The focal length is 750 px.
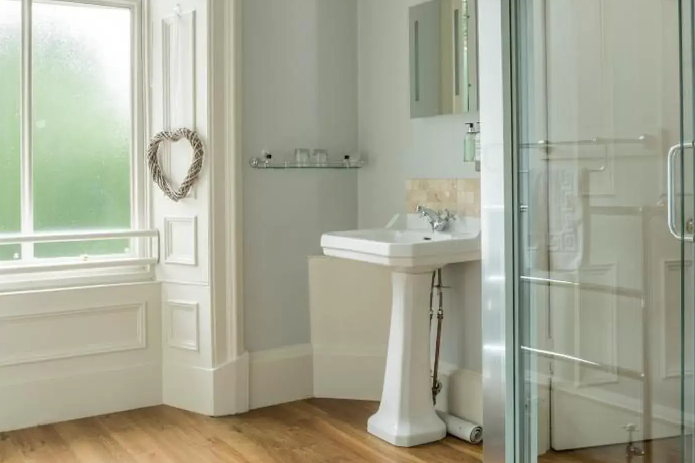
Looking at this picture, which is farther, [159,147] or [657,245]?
[159,147]

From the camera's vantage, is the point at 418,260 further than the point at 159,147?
No

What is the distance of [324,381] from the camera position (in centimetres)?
378

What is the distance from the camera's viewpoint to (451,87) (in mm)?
3251

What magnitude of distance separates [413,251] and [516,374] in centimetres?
148

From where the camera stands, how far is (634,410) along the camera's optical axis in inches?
64.2

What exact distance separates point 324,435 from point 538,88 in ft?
7.24

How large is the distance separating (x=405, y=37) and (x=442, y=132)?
0.54 m

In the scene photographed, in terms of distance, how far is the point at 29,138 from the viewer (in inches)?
135

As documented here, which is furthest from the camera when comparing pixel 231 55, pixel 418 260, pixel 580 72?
pixel 231 55

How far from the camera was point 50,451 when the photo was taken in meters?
3.07

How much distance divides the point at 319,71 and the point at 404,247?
4.34 feet

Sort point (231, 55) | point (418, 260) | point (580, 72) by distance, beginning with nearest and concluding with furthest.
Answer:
point (580, 72), point (418, 260), point (231, 55)

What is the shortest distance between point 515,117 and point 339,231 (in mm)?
2441

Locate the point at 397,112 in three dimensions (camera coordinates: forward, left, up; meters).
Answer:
(3.63, -0.25, 0.59)

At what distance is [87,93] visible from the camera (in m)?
3.56

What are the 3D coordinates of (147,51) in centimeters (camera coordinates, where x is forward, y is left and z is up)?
(367, 99, 89)

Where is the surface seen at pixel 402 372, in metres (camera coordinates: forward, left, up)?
(3.11, -0.23, -0.57)

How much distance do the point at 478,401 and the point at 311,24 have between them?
1.98 meters

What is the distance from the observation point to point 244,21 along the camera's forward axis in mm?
3508

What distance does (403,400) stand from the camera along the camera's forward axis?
3.11 meters

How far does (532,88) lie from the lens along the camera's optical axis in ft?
4.51

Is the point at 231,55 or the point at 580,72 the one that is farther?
the point at 231,55
